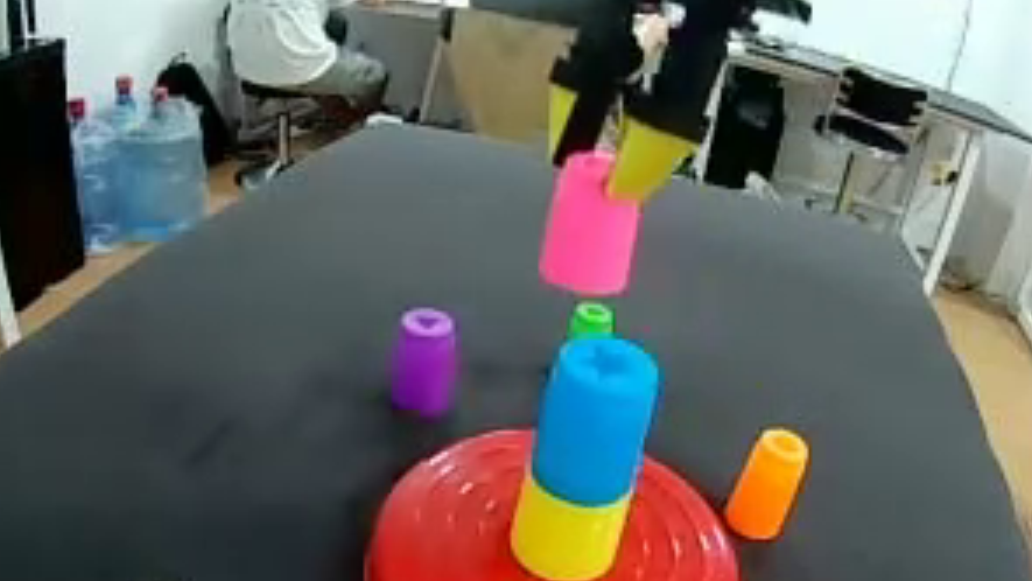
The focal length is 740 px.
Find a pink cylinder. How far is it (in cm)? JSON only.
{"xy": [585, 229], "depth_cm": 30.4}
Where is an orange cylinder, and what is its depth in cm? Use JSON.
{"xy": [774, 474], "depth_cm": 33.8}
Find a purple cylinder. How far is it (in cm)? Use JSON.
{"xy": [425, 376], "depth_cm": 41.8}
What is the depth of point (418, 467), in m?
0.357
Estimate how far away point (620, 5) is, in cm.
29.2
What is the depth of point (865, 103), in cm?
203.7
